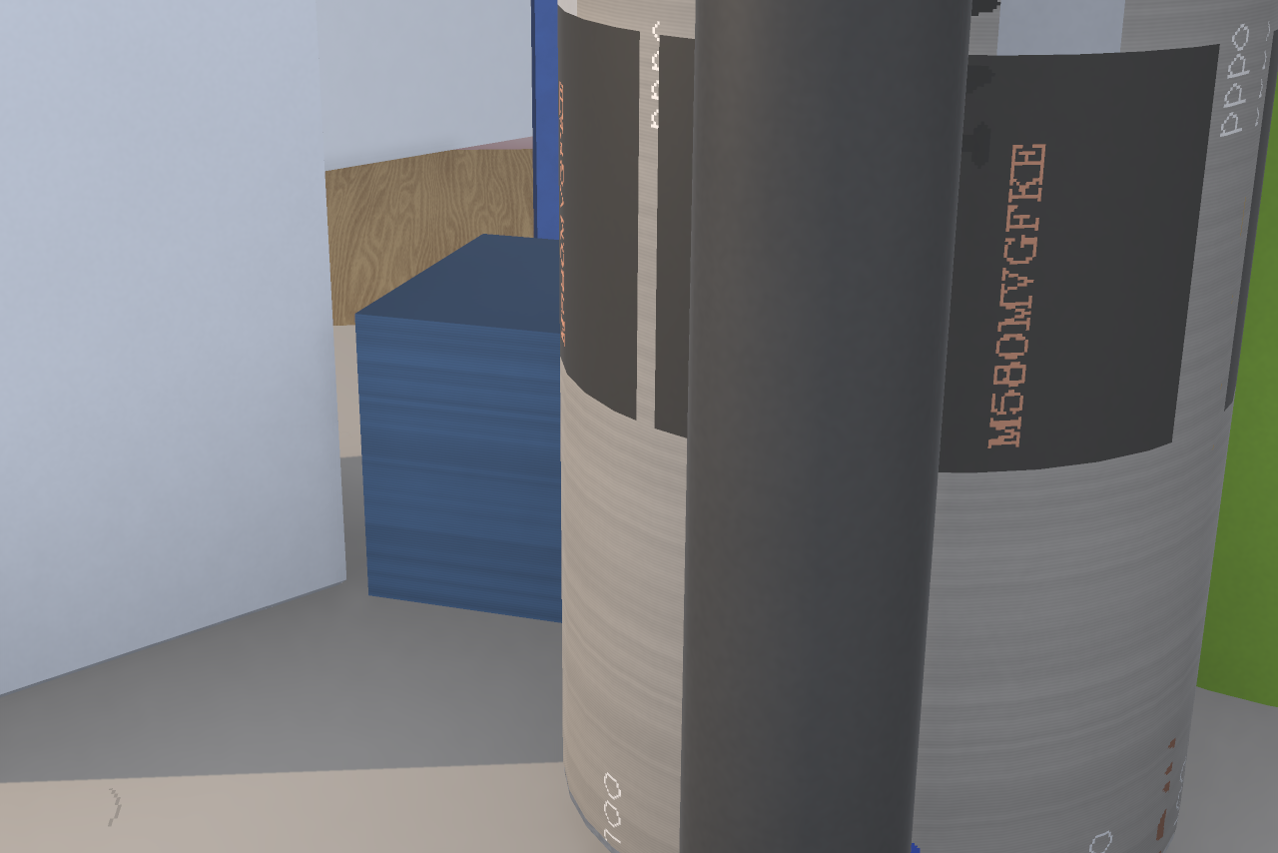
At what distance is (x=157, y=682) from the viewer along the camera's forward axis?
21.5 cm

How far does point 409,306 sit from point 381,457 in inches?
0.80

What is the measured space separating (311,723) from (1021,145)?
11.3 cm

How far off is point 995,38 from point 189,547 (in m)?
0.132

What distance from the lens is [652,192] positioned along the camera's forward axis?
0.147 m

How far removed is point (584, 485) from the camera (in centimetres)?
16.6

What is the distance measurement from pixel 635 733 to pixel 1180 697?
0.171 feet

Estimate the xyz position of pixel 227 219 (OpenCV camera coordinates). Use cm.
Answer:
(-5.0, -2.5, 21.4)

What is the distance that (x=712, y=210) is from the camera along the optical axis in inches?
4.42

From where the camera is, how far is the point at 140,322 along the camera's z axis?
0.689 feet

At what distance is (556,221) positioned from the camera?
9.236ft

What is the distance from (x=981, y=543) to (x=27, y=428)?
11.5 cm

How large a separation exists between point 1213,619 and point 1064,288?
0.288 ft

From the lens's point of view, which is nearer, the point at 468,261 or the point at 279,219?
the point at 279,219

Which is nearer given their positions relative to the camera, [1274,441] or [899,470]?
[899,470]

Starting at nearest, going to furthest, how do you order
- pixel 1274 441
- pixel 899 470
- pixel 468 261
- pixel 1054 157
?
pixel 899 470
pixel 1054 157
pixel 1274 441
pixel 468 261

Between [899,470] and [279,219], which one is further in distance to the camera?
[279,219]

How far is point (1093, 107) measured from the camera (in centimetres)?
13.6

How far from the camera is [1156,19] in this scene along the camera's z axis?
0.444 ft

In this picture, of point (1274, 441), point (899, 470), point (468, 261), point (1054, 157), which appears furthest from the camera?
point (468, 261)

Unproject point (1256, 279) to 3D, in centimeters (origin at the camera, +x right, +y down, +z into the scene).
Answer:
(7.0, -1.7, 19.8)

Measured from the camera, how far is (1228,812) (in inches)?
7.48

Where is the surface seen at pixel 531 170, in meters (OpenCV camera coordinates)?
(-0.263, -0.627, 4.286)
